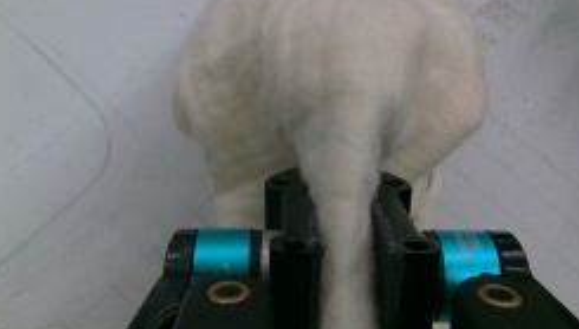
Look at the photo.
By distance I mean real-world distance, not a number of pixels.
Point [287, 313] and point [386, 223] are 22 mm apart.
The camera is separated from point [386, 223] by 84 mm.
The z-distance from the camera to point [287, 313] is 79 mm.
